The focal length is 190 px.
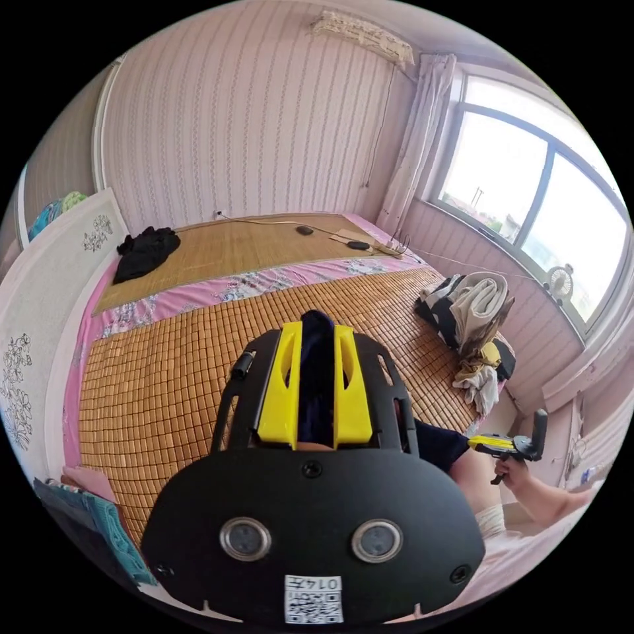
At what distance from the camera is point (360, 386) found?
7.9cm

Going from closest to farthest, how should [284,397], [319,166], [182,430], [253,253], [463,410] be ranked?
[284,397], [182,430], [463,410], [253,253], [319,166]

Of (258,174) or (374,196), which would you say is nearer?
(258,174)

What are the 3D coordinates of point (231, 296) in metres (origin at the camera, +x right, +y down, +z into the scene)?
(-0.312, -0.098, 0.619)

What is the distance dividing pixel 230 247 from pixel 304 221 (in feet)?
1.915

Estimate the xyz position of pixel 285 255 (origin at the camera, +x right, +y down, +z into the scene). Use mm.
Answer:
(-157, -322, 840)

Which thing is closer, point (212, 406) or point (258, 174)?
point (212, 406)

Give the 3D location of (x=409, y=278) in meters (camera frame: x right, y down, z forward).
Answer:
(0.465, -0.232, 0.872)

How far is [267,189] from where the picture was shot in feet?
3.684

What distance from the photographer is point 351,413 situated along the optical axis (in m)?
0.068

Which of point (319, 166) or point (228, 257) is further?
point (319, 166)

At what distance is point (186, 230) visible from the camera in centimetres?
96.8

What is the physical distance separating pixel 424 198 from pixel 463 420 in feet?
5.646

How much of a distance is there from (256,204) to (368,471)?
1541mm

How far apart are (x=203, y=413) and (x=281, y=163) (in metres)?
1.501

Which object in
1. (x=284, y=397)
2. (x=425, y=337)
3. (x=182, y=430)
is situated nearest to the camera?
(x=284, y=397)

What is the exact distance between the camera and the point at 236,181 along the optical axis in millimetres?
990

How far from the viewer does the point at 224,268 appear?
724mm

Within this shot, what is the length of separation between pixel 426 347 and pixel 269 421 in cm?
66.0

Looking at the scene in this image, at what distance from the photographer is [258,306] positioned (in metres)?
0.604

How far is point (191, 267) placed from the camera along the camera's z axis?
27.80 inches

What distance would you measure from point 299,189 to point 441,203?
1.226 metres

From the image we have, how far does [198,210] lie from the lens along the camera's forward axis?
39.69 inches
